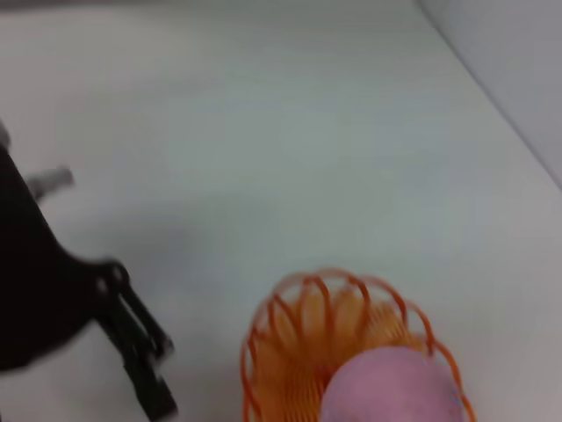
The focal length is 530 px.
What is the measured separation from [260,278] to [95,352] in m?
0.117

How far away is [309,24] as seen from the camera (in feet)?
1.890

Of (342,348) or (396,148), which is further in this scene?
(396,148)

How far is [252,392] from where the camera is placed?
32.2 cm

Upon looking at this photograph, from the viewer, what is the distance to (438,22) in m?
0.587

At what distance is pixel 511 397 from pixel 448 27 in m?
0.391

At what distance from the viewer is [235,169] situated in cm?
44.2

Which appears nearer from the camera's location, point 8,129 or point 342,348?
point 342,348

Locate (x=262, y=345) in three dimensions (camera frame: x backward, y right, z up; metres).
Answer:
(-0.339, -0.016, -0.085)

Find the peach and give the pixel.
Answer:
(392, 387)

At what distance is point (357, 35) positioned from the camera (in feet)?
1.865

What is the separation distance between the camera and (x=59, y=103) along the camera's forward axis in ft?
1.565

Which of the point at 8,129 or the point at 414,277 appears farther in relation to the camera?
the point at 8,129

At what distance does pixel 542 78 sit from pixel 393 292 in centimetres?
23.3

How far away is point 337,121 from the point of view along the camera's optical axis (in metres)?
0.485

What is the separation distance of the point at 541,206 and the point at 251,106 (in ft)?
0.861

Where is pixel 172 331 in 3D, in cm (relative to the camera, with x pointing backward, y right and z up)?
(-35.1, -7.5, -7.8)

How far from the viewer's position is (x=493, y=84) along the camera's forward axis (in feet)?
1.705
